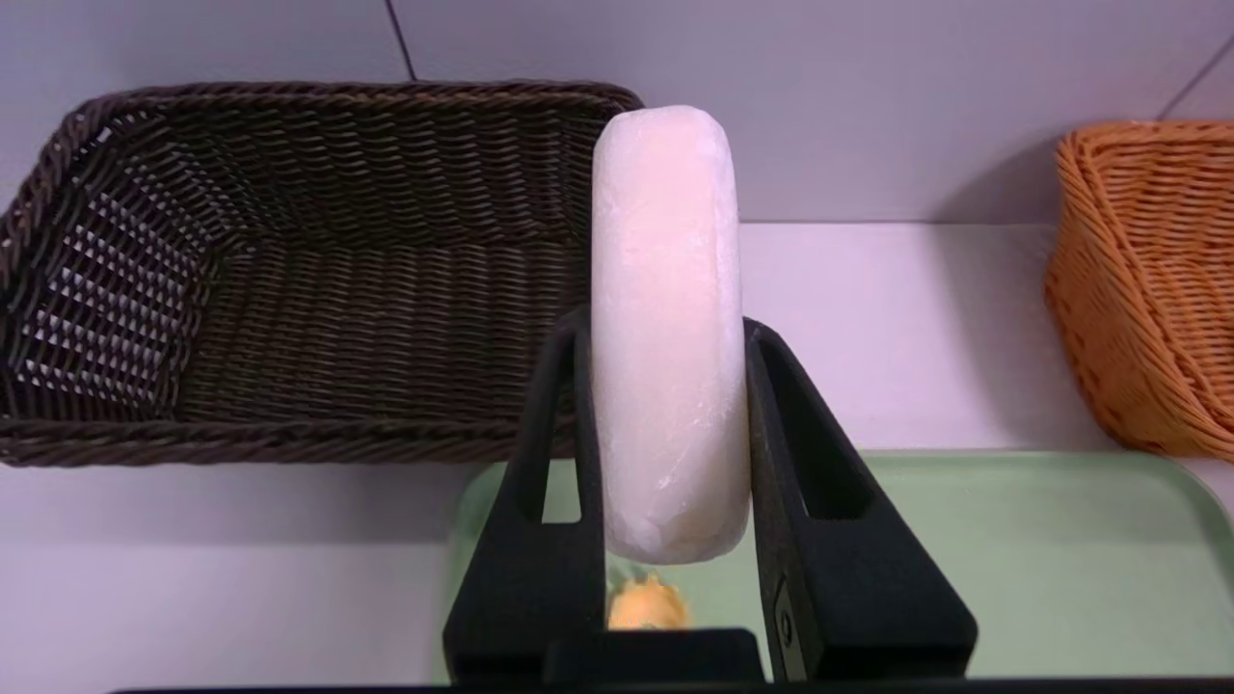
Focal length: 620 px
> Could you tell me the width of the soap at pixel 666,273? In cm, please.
3.7 cm
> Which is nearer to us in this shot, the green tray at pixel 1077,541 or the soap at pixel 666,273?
The soap
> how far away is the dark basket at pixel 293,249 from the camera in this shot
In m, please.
0.393 m
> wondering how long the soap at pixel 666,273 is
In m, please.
0.116 m
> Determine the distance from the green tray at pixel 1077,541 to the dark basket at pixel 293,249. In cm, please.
47.2 cm
